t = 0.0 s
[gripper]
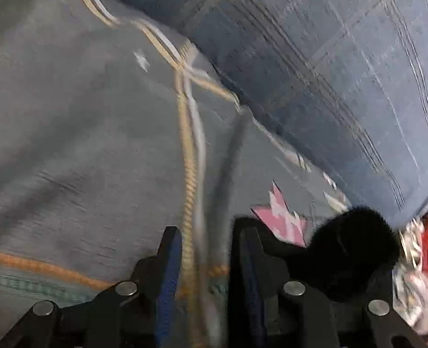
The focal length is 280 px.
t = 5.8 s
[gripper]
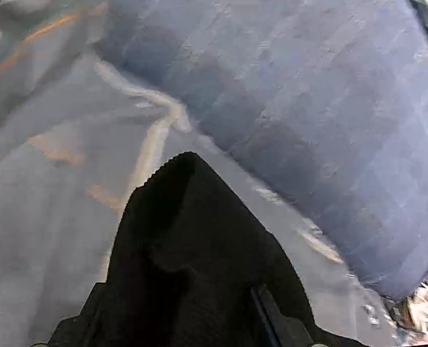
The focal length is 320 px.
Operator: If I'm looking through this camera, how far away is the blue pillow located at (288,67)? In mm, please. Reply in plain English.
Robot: 456 mm from the camera.
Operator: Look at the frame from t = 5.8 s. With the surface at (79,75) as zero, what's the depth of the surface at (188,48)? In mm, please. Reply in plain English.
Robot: About 114 mm.
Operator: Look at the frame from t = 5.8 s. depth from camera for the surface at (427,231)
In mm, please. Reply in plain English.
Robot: It's about 709 mm away.
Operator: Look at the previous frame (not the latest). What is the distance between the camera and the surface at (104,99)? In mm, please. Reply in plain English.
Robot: The depth is 154 mm.
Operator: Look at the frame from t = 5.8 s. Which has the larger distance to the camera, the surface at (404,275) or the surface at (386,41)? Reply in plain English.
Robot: The surface at (404,275) is more distant.
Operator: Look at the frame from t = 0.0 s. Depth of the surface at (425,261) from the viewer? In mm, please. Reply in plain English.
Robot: Looks like 752 mm.
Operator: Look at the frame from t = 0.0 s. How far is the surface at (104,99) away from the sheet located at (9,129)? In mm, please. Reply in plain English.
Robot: Roughly 65 mm in a straight line.
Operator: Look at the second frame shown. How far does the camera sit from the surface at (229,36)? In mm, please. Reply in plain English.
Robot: Somewhere near 419 mm.
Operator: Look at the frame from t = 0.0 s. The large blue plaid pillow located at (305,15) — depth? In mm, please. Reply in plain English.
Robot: 267 mm or so.
